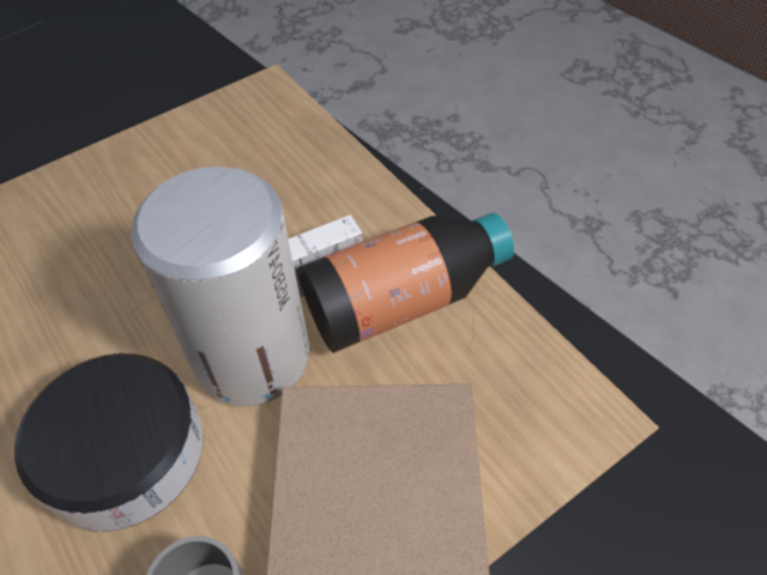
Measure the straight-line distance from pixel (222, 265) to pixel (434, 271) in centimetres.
13

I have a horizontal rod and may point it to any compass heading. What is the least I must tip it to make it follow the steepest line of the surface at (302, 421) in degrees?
0

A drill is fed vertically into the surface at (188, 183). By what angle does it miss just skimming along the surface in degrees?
90

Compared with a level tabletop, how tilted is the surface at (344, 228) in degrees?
0

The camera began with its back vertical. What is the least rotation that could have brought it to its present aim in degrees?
54

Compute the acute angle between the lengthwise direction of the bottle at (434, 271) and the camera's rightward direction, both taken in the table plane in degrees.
26

